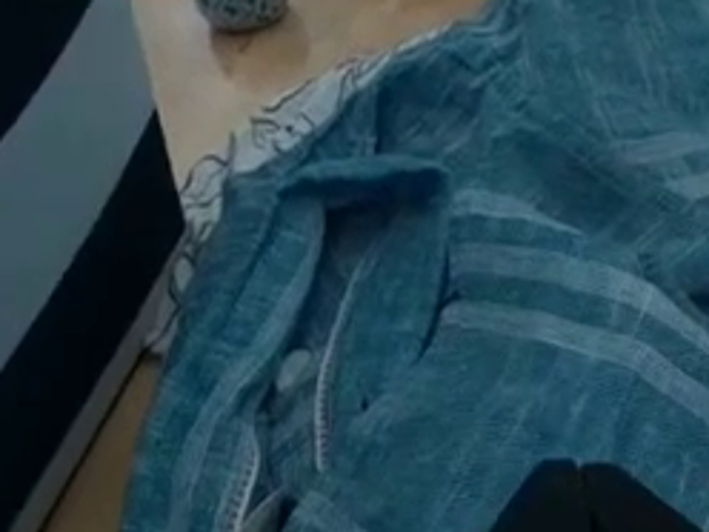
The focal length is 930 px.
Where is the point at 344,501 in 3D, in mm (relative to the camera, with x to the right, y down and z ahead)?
(-2, 60, 237)

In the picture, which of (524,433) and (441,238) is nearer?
(524,433)

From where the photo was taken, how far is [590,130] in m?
0.29

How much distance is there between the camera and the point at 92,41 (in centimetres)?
35.0

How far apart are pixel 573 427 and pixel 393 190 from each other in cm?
10.7

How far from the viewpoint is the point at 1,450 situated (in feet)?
1.08

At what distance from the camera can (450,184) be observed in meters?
0.29

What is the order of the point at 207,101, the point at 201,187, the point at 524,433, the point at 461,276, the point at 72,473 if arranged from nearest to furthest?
1. the point at 524,433
2. the point at 461,276
3. the point at 72,473
4. the point at 201,187
5. the point at 207,101

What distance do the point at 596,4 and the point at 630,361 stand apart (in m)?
0.14

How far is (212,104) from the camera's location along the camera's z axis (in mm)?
570

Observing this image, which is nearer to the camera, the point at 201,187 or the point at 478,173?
the point at 478,173

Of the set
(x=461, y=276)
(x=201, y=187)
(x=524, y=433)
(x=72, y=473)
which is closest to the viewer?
(x=524, y=433)

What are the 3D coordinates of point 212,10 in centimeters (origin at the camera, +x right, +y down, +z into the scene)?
(-8.5, -16.0, 62.2)

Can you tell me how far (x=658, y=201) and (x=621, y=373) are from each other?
0.08 metres

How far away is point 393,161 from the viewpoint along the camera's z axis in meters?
0.30

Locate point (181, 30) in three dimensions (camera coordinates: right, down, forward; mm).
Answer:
(-108, -152, 643)

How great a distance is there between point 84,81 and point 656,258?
20.7 cm

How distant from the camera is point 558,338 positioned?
0.24 m

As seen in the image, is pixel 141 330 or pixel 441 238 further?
pixel 141 330

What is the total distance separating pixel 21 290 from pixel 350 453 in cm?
14.0

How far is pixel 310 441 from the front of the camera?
26.3 centimetres

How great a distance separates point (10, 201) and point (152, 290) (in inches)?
4.77

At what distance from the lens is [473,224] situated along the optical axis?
0.27m
